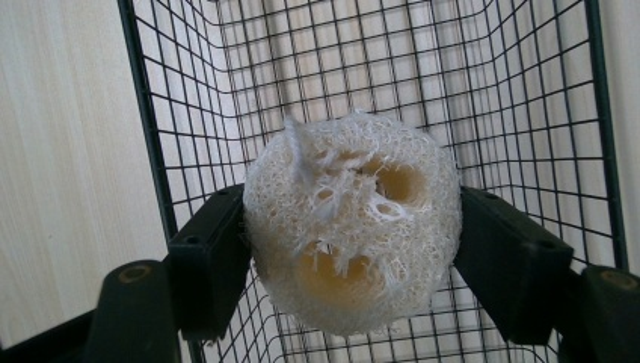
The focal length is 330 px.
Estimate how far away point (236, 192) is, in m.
0.09
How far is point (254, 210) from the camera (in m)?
0.07
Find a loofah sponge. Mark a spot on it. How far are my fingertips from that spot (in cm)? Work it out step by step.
Where the fingertips would meet: at (345, 200), depth ~ 11.2 cm
Loofah sponge: at (353, 217), depth ~ 7.2 cm
Forward = object depth - fingertip depth = 7.2 - 11.2 = -4.0 cm
Right of the fingertips ~ -0.1 cm
Down from the fingertips ~ 0.1 cm
Straight-line distance = sqrt(forward**2 + right**2 + down**2) = sqrt((-4.0)**2 + (-0.1)**2 + 0.1**2) = 4.0 cm
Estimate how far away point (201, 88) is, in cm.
19.0
